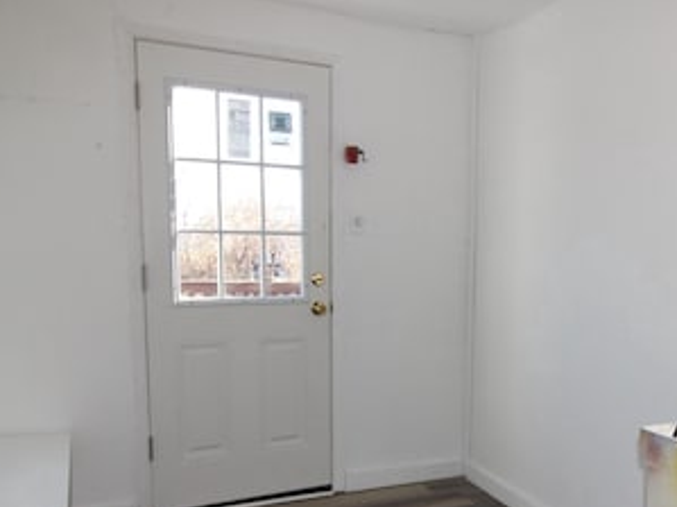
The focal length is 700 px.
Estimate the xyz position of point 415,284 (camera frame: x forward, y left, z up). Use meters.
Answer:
(3.72, -0.42, -0.17)

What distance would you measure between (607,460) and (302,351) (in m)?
1.61

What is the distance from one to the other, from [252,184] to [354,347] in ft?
3.10

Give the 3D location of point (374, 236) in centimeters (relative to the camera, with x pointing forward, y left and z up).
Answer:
(365, -20, 8)

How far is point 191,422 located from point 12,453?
777mm

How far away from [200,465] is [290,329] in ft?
2.55

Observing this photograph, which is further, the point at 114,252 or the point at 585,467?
the point at 114,252

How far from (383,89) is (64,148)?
1475 mm

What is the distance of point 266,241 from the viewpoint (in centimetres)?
351

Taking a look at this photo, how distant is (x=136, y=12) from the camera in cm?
332

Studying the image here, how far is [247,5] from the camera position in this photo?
346cm

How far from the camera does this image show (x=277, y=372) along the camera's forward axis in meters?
3.53

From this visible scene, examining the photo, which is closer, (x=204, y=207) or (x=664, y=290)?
(x=664, y=290)

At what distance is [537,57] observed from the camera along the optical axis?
3.25 metres

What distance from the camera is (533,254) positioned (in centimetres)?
325

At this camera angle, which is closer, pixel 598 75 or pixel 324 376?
pixel 598 75

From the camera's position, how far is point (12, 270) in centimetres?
318

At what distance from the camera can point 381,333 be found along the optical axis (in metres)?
3.67

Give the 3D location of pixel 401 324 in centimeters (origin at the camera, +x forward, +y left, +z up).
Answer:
(370, -35, -39)

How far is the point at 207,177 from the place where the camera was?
3.42 m

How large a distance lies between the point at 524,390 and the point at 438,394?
61 cm
